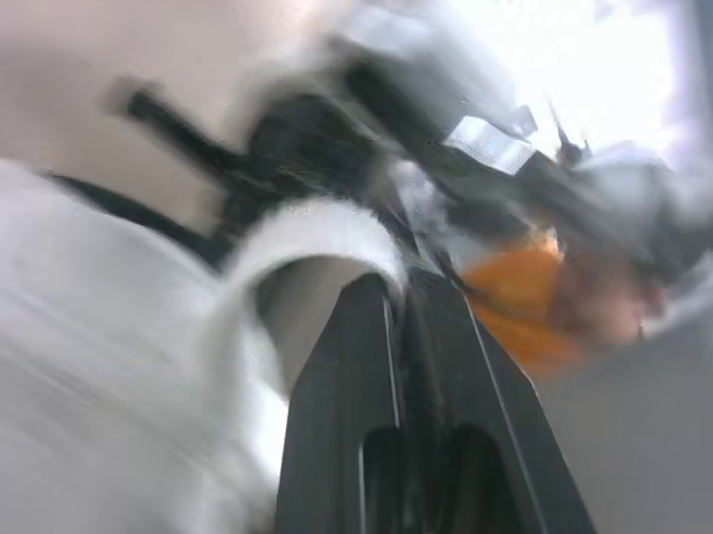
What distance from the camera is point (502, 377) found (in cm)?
6.3

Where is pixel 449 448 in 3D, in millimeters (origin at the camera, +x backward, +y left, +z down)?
(-60, -12, 23)

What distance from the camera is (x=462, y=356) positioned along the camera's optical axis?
0.07 meters

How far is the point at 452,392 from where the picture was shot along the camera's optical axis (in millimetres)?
60

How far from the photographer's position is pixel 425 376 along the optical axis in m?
0.06

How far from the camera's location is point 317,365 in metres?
0.07

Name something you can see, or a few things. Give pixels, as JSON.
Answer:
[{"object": "white strap", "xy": [315, 229]}]

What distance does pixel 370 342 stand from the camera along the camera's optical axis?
6.7 centimetres

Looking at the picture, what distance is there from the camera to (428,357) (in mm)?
65

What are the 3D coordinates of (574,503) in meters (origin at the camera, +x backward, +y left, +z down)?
(-0.054, -0.026, 0.028)

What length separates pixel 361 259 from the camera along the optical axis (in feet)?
0.28
